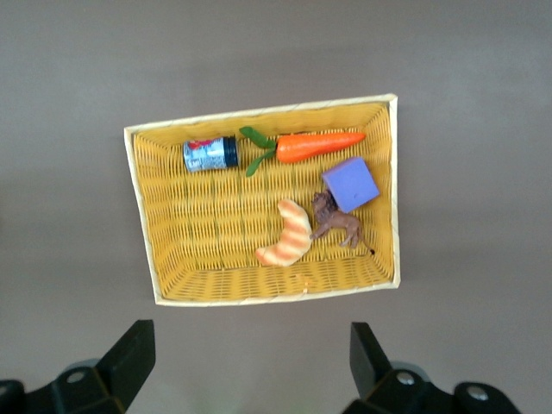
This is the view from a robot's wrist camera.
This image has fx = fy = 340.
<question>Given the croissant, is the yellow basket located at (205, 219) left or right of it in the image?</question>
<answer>left</answer>
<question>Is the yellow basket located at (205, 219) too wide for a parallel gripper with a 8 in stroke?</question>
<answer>yep</answer>
